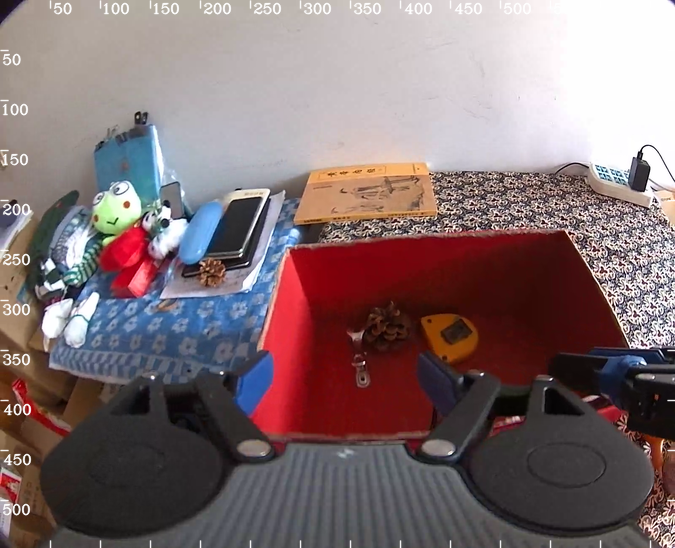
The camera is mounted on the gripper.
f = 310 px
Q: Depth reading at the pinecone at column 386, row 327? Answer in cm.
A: 32.6
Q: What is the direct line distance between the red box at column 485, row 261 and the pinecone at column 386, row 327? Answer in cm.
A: 12.4
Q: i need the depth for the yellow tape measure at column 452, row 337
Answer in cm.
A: 31.9
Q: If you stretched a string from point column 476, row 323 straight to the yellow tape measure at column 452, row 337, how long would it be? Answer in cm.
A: 4.8
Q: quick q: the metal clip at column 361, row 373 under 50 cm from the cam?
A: Yes
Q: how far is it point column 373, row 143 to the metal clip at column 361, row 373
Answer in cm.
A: 46.8
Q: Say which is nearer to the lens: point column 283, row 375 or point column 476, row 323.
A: point column 283, row 375
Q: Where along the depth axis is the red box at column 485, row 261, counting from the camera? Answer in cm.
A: 29.7
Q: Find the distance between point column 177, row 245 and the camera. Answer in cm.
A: 52.3
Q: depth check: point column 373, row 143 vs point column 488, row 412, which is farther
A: point column 373, row 143
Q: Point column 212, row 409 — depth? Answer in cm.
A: 7.2
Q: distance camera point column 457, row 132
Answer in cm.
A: 55.2
